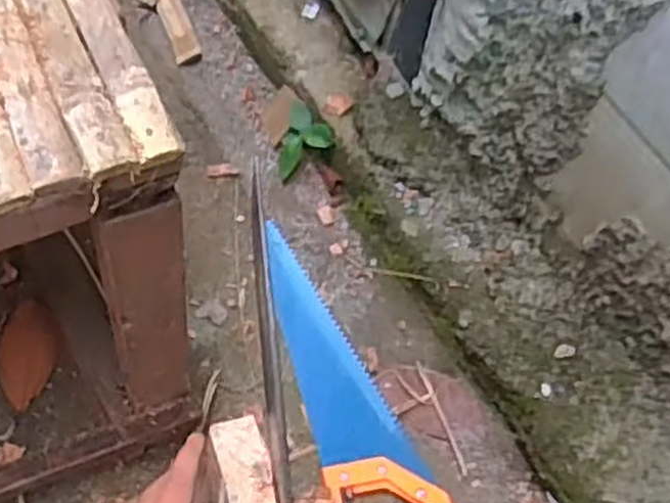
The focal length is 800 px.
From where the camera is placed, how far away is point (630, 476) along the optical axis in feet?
2.610

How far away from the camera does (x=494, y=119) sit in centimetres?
86.9

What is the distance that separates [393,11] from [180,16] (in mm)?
318

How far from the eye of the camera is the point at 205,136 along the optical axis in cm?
102.8

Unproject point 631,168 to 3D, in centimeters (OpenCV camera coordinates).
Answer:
(23.7, -6.3, 76.3)

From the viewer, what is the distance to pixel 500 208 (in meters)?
0.912

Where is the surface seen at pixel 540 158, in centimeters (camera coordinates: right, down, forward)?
(18.4, -8.1, 84.5)

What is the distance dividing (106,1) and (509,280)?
0.533 m

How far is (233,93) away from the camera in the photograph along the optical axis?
107.5 centimetres

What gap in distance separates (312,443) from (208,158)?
0.378 meters

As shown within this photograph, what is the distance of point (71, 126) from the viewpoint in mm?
448

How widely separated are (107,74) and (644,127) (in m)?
0.455

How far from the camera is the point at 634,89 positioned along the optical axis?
0.735m

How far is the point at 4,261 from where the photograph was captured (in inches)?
34.30

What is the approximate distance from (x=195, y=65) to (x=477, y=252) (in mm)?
448

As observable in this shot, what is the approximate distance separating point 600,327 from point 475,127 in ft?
0.772

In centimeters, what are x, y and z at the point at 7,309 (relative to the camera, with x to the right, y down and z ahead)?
(-36.6, 6.1, 85.1)

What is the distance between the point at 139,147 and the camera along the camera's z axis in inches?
17.73
